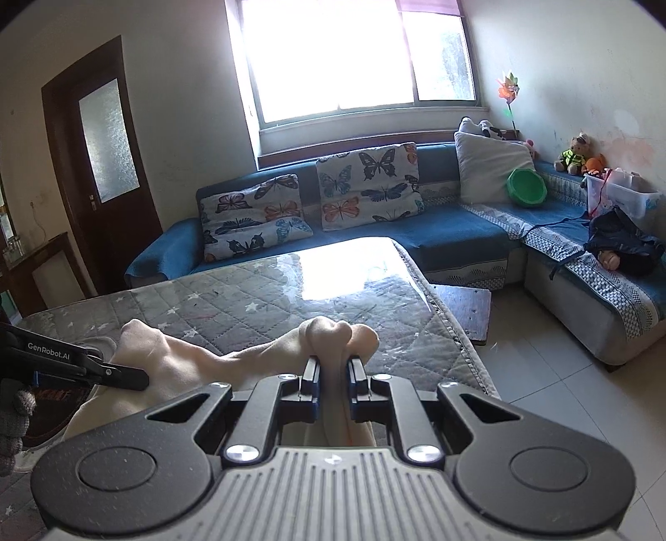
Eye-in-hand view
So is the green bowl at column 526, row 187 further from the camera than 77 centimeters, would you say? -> yes
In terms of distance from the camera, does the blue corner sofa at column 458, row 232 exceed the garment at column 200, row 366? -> yes
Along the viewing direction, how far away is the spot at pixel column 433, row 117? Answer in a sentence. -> The distance from the camera to the spot at pixel column 433, row 117 is 236 centimeters.
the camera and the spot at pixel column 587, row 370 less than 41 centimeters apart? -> no
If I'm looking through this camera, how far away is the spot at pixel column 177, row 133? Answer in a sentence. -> The distance from the camera to the spot at pixel column 177, row 133 is 170 centimeters.
